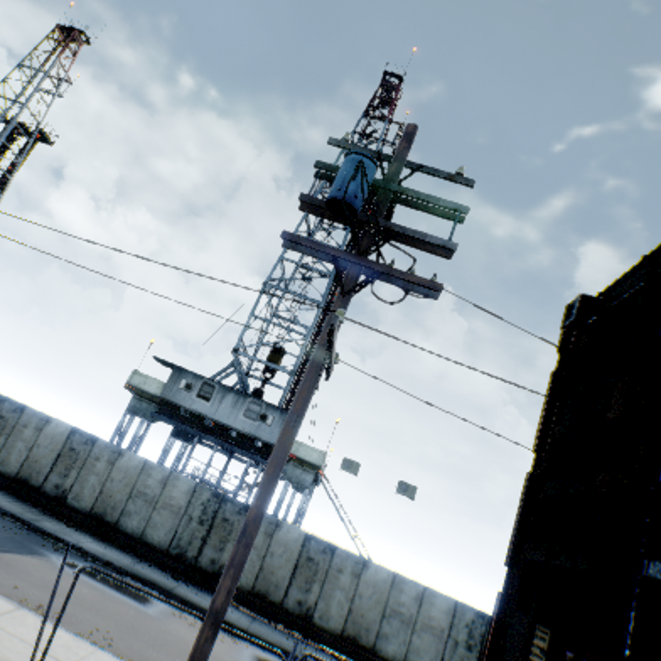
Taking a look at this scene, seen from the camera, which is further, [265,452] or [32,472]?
[265,452]

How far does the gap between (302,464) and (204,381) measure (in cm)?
649

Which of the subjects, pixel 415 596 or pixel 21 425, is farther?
pixel 21 425

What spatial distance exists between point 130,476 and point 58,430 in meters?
3.92

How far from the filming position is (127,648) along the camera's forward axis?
12.6m

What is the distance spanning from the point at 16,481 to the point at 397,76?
36297 millimetres

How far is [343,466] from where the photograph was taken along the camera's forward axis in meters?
26.0

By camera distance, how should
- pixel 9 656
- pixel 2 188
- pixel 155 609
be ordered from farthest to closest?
pixel 2 188
pixel 155 609
pixel 9 656

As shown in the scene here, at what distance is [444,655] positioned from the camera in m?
21.0

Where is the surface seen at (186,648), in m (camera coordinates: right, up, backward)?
(-3.84, -8.26, -14.43)

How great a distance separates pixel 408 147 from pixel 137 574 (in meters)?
17.3

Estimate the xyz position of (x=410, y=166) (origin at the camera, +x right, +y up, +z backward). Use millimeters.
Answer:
(1201, 2559, -8280)

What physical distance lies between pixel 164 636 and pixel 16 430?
43.1ft

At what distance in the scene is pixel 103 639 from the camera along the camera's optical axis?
40.6ft

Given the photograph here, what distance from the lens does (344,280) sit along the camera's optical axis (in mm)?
7457

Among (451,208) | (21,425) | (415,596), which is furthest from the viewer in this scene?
(21,425)

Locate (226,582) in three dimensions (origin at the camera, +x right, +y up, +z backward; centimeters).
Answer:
(-120, -282, -622)

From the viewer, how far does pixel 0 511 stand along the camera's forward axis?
62.7ft

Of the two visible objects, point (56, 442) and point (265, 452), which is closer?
point (56, 442)

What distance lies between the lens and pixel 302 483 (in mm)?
27444

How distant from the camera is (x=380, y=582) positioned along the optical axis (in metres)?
21.6

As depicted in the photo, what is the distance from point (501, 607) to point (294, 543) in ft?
65.7

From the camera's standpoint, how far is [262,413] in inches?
1050
